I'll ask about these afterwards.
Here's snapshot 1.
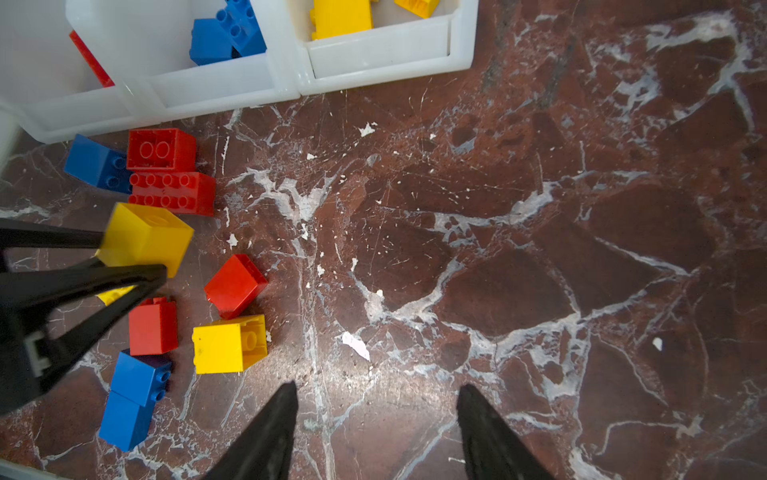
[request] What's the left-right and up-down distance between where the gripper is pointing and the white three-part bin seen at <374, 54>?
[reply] Right 0.3 cm, up 11.0 cm
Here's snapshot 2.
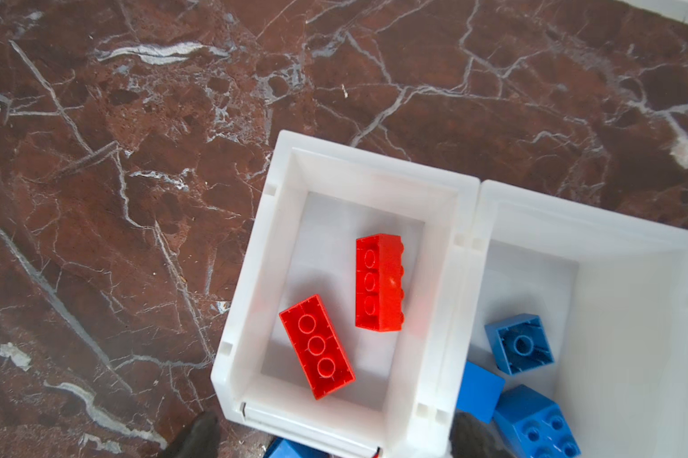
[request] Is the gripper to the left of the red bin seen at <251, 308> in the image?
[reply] Nope
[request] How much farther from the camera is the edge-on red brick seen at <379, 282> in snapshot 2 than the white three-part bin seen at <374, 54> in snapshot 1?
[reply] 3.7 cm
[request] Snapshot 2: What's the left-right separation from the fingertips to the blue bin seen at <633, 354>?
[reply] Right 17.7 cm
